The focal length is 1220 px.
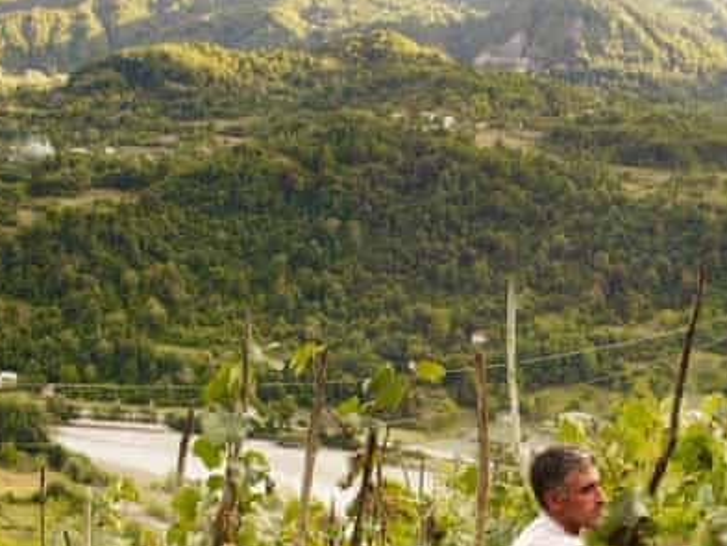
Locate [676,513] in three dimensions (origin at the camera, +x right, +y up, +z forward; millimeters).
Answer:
(1158, -891, 4459)

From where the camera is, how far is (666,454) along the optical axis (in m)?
4.17

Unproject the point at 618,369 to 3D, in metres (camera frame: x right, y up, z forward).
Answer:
(15.95, -6.07, 76.21)

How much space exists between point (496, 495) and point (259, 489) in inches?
127

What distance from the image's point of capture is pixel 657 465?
13.9 feet

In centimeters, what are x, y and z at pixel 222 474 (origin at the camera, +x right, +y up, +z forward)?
(-50, -71, 424)

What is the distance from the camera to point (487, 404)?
291 cm

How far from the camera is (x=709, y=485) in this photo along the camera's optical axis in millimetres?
4325

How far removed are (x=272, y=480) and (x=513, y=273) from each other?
155 cm

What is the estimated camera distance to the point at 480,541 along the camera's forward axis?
280 cm

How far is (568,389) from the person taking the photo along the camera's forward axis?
7622 centimetres

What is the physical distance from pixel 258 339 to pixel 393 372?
88 cm

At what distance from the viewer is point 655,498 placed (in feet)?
14.5

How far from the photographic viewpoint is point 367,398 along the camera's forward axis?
3.63 m

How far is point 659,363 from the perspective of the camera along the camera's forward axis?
75.0 metres
